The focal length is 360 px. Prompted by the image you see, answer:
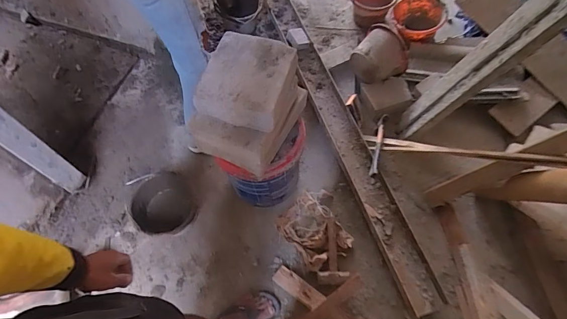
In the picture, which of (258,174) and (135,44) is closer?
(258,174)

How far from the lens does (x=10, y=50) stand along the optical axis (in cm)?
187.6

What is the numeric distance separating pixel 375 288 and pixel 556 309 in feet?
2.016

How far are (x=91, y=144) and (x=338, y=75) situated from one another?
1159 millimetres

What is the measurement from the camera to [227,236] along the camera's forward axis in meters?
1.367

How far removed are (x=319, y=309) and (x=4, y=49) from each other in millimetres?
2009

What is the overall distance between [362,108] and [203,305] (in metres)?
1.006

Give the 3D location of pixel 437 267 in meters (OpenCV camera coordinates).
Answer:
(0.552, 0.389, 1.281)

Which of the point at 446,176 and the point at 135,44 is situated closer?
the point at 446,176

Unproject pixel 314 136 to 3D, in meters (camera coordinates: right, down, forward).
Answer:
(0.131, -0.097, 1.507)

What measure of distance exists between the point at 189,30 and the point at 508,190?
1153mm

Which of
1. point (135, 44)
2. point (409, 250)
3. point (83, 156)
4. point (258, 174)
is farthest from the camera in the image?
point (135, 44)

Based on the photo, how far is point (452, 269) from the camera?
125.9 centimetres

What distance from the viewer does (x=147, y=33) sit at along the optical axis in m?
1.705

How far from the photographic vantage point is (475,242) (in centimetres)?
124.7

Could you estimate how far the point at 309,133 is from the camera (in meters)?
1.512

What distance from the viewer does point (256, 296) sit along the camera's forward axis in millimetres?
1233

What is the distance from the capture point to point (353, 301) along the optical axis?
122.3 cm

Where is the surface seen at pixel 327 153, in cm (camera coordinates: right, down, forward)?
(18.4, -2.4, 147.4)

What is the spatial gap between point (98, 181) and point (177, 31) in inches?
29.33

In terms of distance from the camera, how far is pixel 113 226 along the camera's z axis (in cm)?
137.0

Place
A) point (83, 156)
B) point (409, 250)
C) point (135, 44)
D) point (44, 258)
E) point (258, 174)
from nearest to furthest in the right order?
point (44, 258), point (258, 174), point (409, 250), point (83, 156), point (135, 44)

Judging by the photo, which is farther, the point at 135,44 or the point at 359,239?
the point at 135,44
